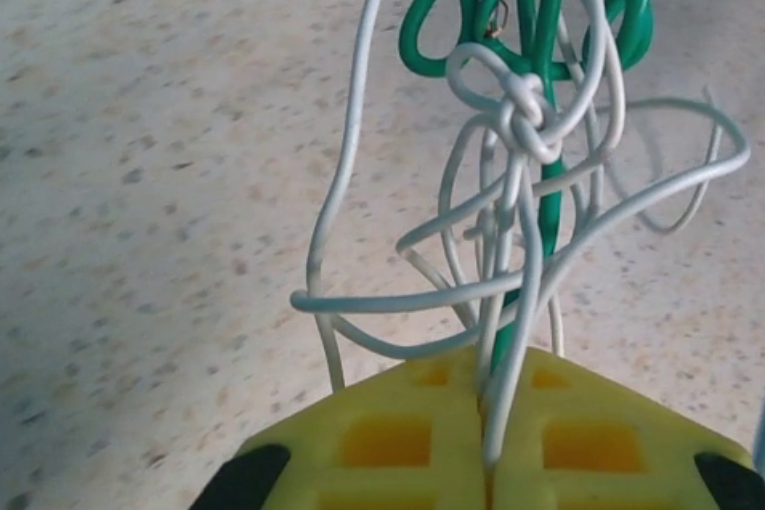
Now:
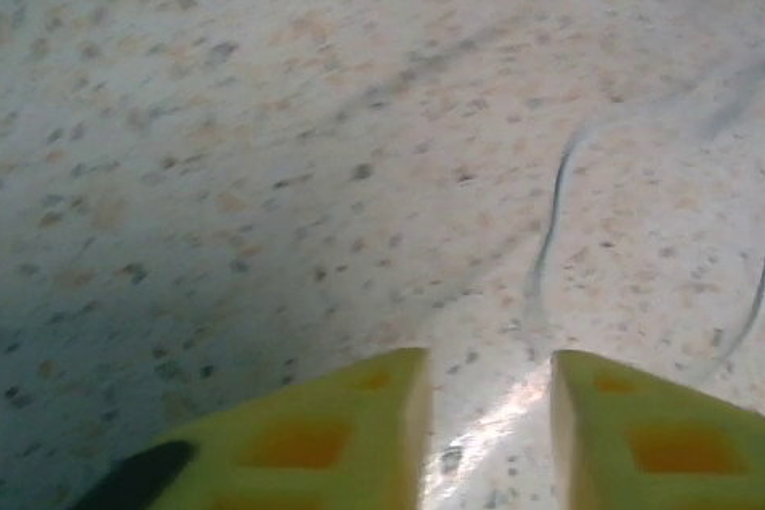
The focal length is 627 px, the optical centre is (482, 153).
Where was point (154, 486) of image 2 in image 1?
on the gripper
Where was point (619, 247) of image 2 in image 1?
hidden
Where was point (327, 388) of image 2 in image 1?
on the gripper
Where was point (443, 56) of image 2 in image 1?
[116, 332]
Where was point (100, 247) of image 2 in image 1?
out of view
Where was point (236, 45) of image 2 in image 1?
out of view
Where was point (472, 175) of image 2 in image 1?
[165, 452]
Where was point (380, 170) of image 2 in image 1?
[43, 493]
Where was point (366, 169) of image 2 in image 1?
[22, 499]
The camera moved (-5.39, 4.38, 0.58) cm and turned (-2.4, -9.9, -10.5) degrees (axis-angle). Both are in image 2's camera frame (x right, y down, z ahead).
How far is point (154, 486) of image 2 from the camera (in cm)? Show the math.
Match in image 1: it moves with the camera, so can't triangulate
Estimated depth ≈ 5.7 cm
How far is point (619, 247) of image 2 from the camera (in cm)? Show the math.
Match in image 1: hidden, so can't triangulate
Estimated depth ≈ 16.3 cm
